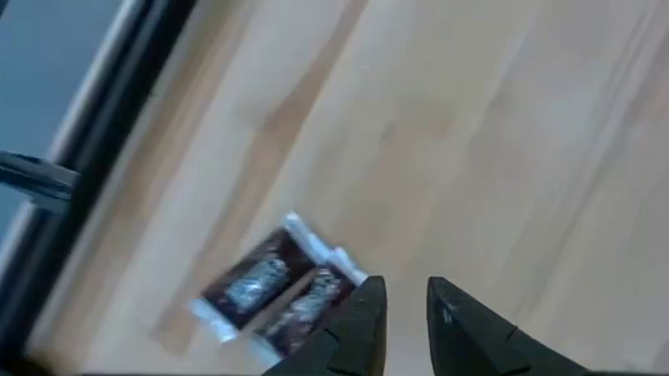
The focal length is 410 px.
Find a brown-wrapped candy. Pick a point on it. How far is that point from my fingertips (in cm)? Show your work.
Where the fingertips would meet: pixel (410, 298), depth ≈ 11.0 cm
Brown-wrapped candy: pixel (290, 250), depth ≈ 22.2 cm
Ahead = object depth - fingertip depth = 22.2 - 11.0 = 11.2 cm
Right of the fingertips ≈ -5.5 cm
Down from the fingertips ≈ -0.6 cm
Total distance = √(ahead² + right² + down²) = √(11.2² + (-5.5)² + (-0.6)²) = 12.5 cm
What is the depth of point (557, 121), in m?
0.216
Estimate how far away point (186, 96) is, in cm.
24.5
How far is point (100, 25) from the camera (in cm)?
24.9
